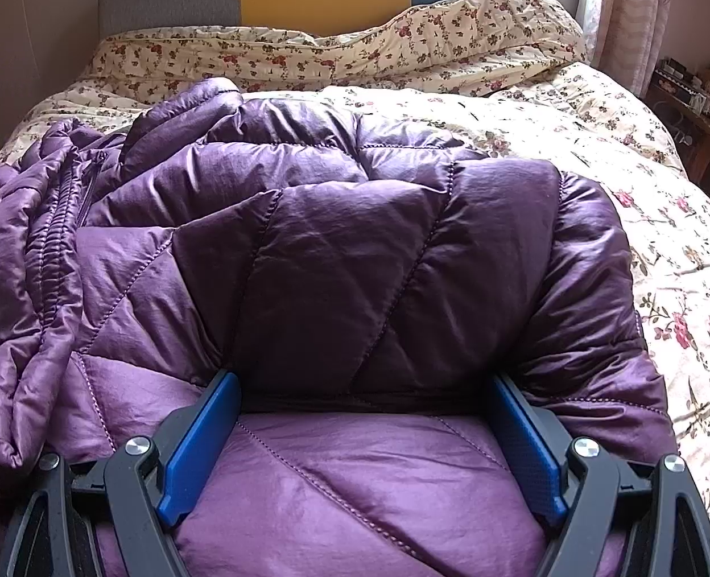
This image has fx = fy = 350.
Question: Estimate the distance between the camera and the purple puffer jacket seen at (337, 247).
1) 22 centimeters
2) 11 centimeters
Answer: 2)

Question: Along the viewing direction, how far away is the spot at pixel (206, 46)?
1) 31 centimeters
2) 112 centimeters
3) 59 centimeters
Answer: 3)

Question: Compared with the spot at pixel (378, 427), is the spot at pixel (304, 519) closer to the camera?
1) Yes
2) No
Answer: 1)

Question: How far away does the spot at pixel (632, 441) sit from the point where this was shot?
1) 2 centimeters
2) 7 centimeters
3) 4 centimeters
4) 1 centimeter
Answer: 2)

Question: Tell me the distance from the viewpoint to the spot at pixel (158, 222).
1) 7 centimeters
2) 15 centimeters
3) 32 centimeters
Answer: 2)

Question: Which of these is closer to the viewer: the spot at pixel (539, 387) or the spot at pixel (305, 148)?
1) the spot at pixel (539, 387)
2) the spot at pixel (305, 148)
Answer: 1)

Question: Distance of the spot at pixel (539, 387) relative to the purple puffer jacket seen at (337, 247)?
1) 5 centimeters
2) 8 centimeters
Answer: 2)

